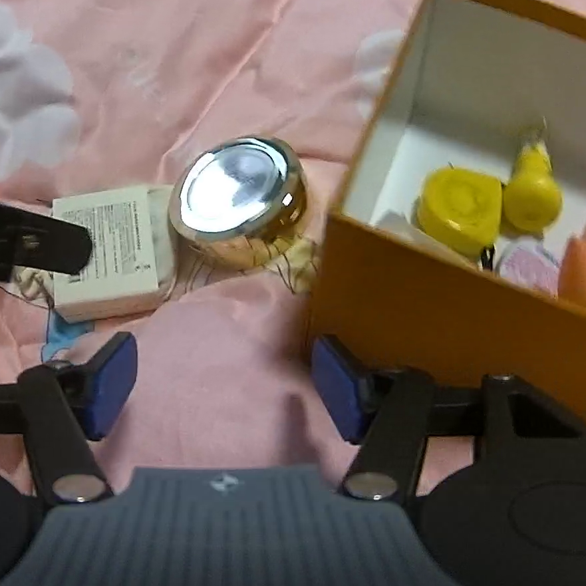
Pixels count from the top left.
Compared with 4 cm, is the round gold compact located at (x=240, y=201) narrower?
no
Measured from the round gold compact located at (x=240, y=201), is the orange box located at (x=487, y=60) up or down in the camera frame?
up
In this image, would the orange box located at (x=487, y=60) be right or left of the round gold compact located at (x=240, y=201)?
right
